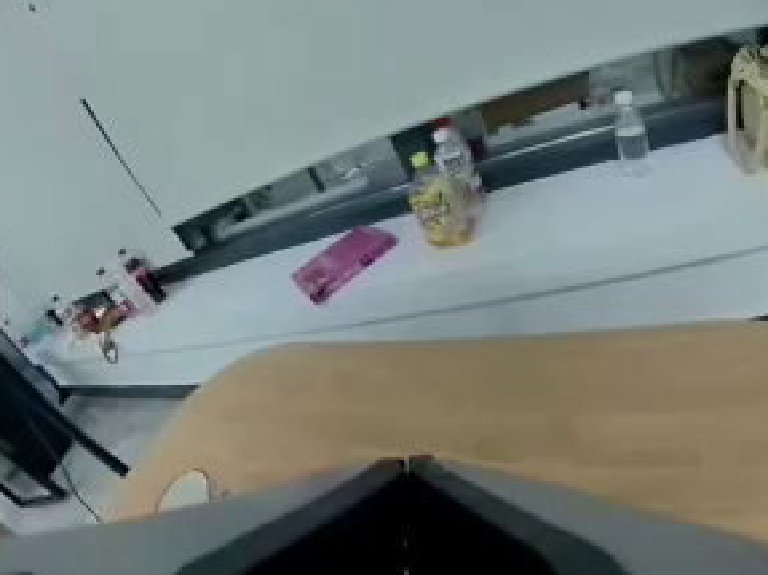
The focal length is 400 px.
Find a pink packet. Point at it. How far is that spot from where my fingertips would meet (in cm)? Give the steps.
Where the fingertips would meet: at (376, 454), depth ≈ 10.7 cm
Pink packet: at (362, 247), depth ≈ 96.2 cm
Ahead = object depth - fingertip depth = 96.2 - 10.7 = 85.5 cm
Right of the fingertips ≈ -8.5 cm
Down from the fingertips ≈ -9.5 cm
Distance = √(ahead² + right² + down²) = √(85.5² + (-8.5)² + (-9.5)²) = 86.4 cm
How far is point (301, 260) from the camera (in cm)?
111.7
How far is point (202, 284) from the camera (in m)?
1.33
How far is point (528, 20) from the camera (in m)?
0.64
